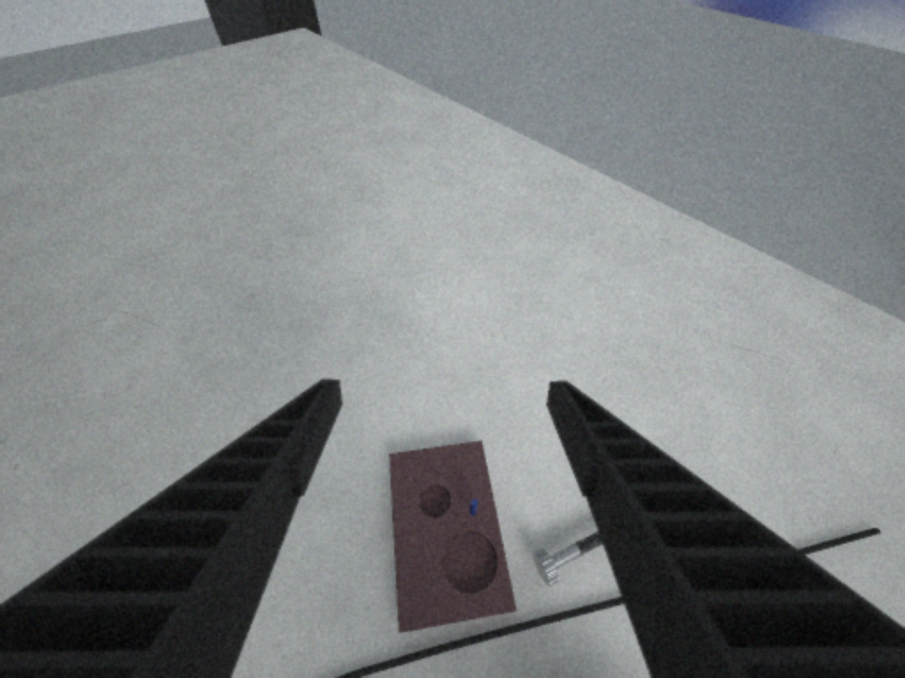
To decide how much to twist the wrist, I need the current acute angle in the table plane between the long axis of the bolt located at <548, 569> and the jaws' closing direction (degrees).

23

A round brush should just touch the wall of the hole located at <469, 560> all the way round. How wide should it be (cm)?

3

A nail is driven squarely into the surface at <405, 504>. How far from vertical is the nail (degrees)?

0

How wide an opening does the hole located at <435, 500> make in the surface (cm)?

2

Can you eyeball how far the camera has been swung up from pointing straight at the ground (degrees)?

37

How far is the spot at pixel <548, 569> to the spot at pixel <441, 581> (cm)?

6

